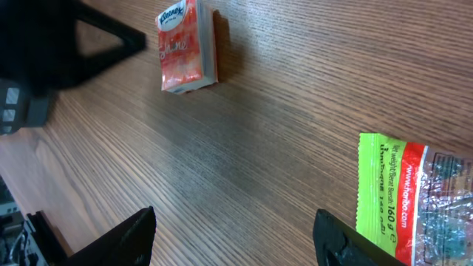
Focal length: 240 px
By how much should the gripper move forward to bring its tips level with the red packet at (x=185, y=22)? (Unit: centimetres) 14.7 centimeters
Right or left: which way to slide the gripper toward the red packet at (x=185, y=22)? Left
which way in the cam pic up or down so the jaws face the red packet at (x=185, y=22) Up
